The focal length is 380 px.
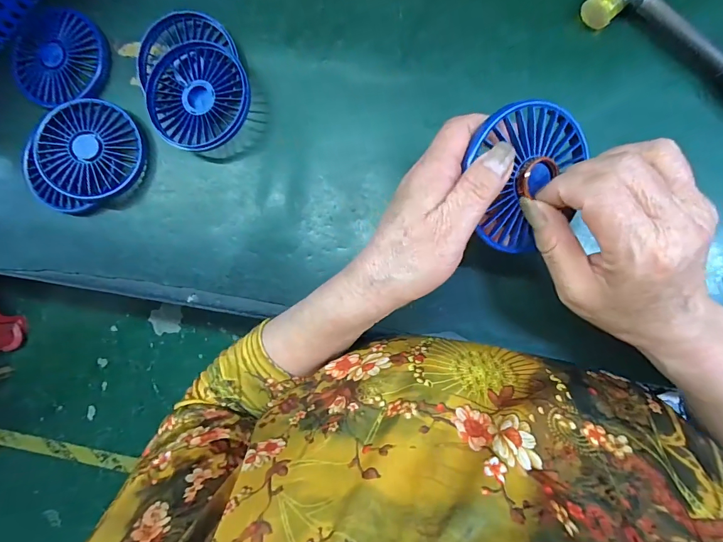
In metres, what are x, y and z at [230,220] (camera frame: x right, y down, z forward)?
(-0.115, -0.045, 0.333)

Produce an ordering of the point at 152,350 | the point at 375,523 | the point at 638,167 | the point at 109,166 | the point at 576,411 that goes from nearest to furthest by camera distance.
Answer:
the point at 375,523 → the point at 638,167 → the point at 576,411 → the point at 109,166 → the point at 152,350

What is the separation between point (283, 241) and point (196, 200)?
0.09m

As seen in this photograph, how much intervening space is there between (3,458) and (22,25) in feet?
4.17

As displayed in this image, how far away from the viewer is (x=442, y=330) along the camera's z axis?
1.011ft

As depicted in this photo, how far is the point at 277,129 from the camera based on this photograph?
13.25 inches

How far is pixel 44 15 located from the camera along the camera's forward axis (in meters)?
0.34

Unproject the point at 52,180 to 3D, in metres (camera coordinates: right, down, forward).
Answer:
(-0.269, -0.078, 0.329)

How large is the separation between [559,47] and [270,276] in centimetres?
29.9

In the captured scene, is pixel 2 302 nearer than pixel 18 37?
No

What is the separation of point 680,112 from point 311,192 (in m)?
0.29

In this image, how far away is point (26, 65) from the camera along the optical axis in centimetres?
34.5

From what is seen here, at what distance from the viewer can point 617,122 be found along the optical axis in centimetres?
29.6

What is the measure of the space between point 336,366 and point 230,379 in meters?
0.09

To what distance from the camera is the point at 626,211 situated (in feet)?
0.58

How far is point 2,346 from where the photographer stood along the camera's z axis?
3.561ft

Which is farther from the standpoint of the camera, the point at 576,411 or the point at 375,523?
the point at 576,411

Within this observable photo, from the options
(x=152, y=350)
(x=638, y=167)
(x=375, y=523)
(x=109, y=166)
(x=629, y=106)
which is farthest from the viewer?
(x=152, y=350)

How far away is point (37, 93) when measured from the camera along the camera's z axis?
1.130ft

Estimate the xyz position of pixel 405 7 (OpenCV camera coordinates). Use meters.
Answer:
(0.037, -0.218, 0.313)

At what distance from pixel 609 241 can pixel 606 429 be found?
10.2 cm

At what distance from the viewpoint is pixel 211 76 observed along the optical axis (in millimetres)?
321

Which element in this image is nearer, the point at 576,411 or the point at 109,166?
the point at 576,411
